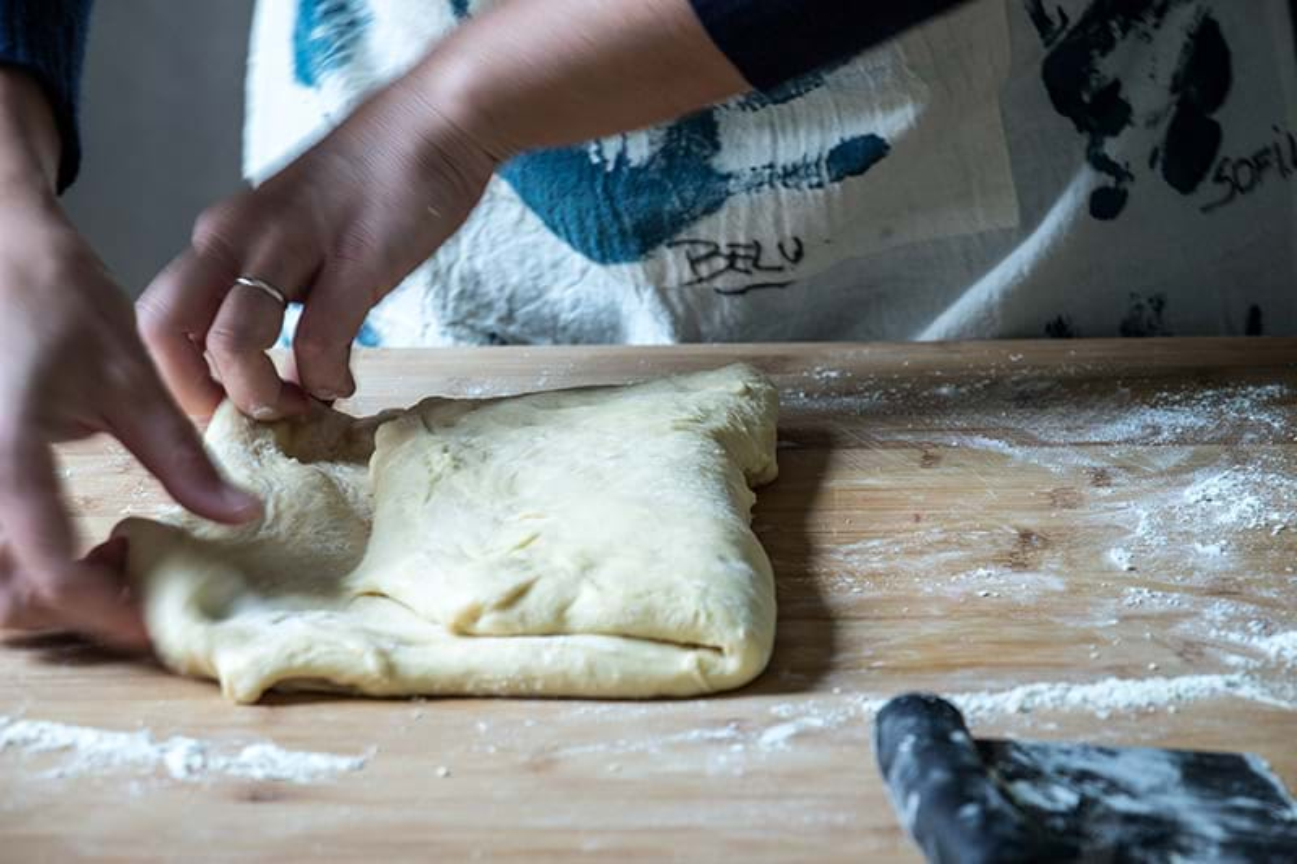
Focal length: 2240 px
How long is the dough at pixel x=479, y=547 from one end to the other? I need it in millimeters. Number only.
270
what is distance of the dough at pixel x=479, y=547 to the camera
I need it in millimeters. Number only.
981
